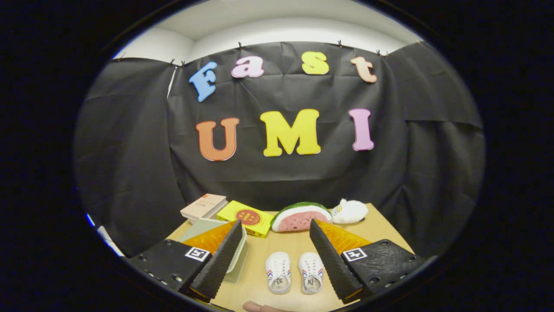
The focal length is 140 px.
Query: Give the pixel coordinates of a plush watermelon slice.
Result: (300, 216)
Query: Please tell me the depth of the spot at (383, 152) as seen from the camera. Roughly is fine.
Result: 74 centimetres
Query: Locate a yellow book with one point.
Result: (247, 218)
